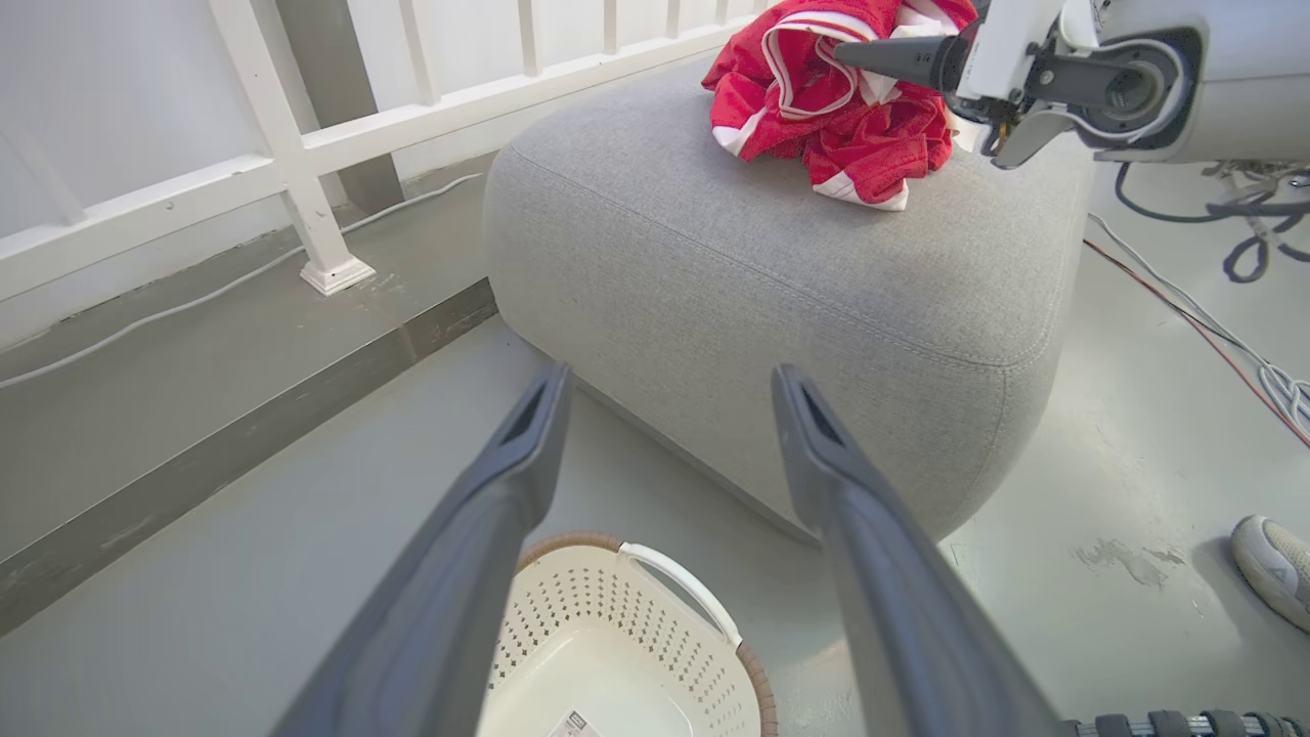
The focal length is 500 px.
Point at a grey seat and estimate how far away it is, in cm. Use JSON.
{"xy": [777, 288], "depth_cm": 36.7}
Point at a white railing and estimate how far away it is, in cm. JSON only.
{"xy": [306, 154], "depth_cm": 57.4}
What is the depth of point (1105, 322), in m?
0.896
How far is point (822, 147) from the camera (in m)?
0.396
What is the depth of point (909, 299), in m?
0.343
